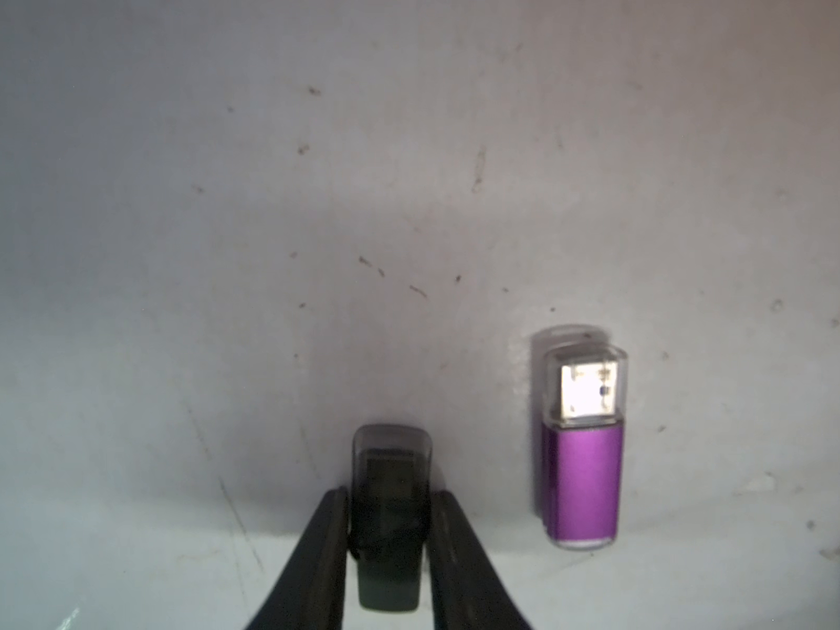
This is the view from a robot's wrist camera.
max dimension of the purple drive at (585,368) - 2.0 in.
